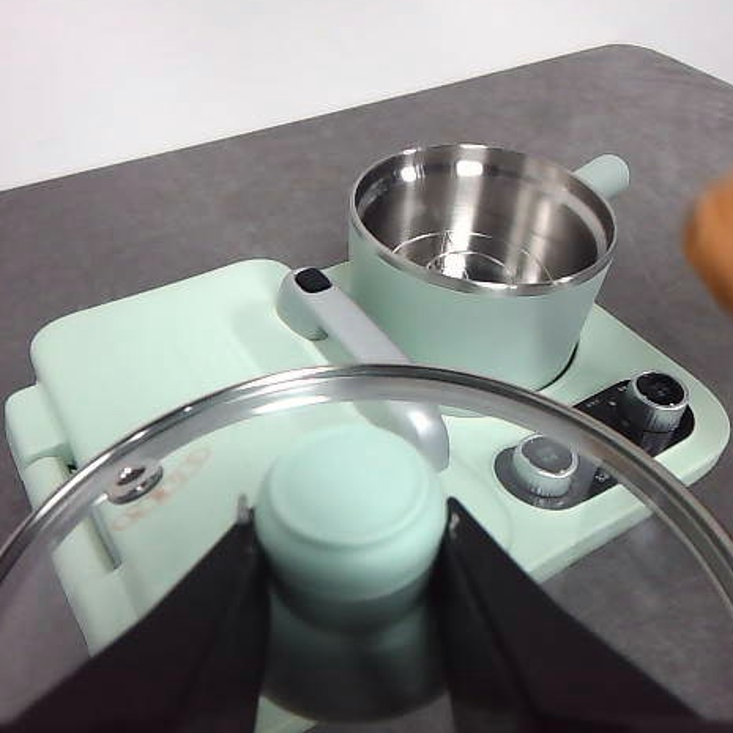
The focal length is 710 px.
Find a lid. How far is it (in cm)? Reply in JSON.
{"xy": [369, 536], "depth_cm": 10.4}
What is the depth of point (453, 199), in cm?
48.4
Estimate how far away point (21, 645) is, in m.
0.14
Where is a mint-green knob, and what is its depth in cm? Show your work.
Location: (349, 505)
Edge pixels: (316, 618), (379, 429)
Size in pixels = sqrt((379 - 316)^2 + (618 - 429)^2) = 199 px
Real size: about 3.2 cm
Distance = focal length * real size / size in pixels = 710 * 3.2 / 199 = 11.4 cm
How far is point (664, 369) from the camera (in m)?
0.44
